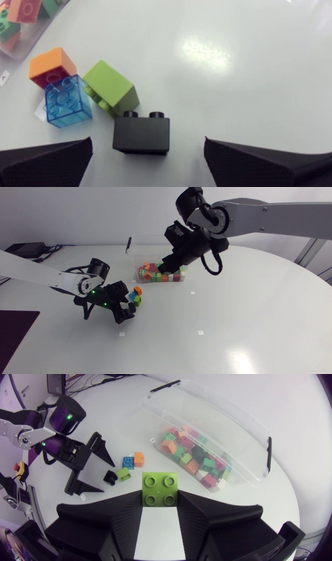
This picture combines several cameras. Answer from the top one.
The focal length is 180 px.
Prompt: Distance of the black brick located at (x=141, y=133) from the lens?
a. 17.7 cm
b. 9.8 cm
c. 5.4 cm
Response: b.

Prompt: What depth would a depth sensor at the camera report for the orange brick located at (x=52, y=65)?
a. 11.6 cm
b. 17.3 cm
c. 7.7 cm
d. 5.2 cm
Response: a.

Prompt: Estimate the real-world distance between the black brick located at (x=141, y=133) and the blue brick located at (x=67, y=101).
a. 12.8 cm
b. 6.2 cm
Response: b.

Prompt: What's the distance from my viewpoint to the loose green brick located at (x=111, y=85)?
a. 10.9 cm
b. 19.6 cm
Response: a.

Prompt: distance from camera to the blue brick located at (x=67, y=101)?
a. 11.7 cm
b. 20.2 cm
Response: a.

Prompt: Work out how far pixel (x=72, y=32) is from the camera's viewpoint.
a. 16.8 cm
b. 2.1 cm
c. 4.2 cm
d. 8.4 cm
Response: a.

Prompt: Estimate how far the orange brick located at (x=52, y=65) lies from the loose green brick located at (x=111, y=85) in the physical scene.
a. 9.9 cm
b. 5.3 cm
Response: b.

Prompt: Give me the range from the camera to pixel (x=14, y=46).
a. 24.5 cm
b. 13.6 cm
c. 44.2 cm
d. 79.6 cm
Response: b.

